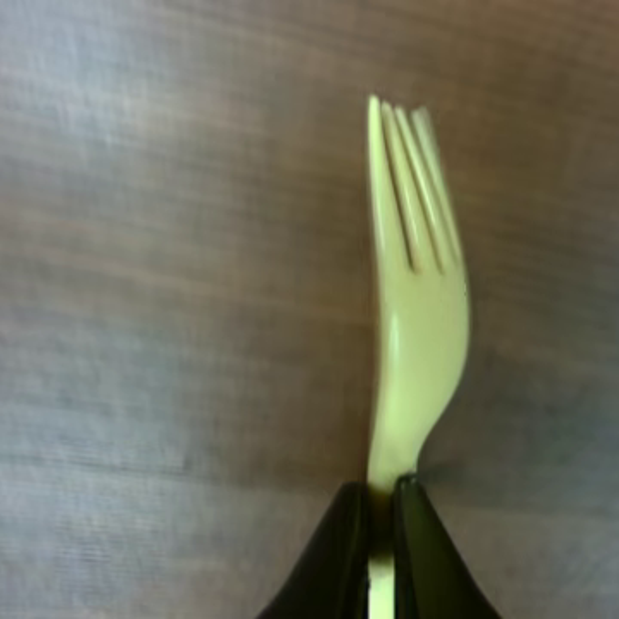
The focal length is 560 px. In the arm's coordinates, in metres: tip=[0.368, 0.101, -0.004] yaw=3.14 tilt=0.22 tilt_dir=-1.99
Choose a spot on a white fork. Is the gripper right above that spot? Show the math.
White fork: at (416, 243)
Spot straight below the gripper: (376, 478)
Gap right in the image ≈ 0.006 m
Gap up in the image ≈ 0.045 m
Image right, in the arm's axes = (cos(yaw), sin(yaw)) = (cos(3.14), sin(3.14)) = (-1.000, 0.002)
Image up, in the arm's axes = (-sin(yaw), cos(yaw)) = (-0.002, -1.000)
Move = gap right × image right + gap up × image up = 0.006 × (-1.000, 0.002) + 0.045 × (-0.002, -1.000) = (-0.006, -0.045) m
Goal = tip + move = (0.368, 0.101) + (-0.006, -0.045) = (0.362, 0.056) m
Length of the move = √((-0.006)² + (-0.045)²) = 0.045 m
Lined up (within 0.02 m)? 0.045 ≥ 0.02, so no
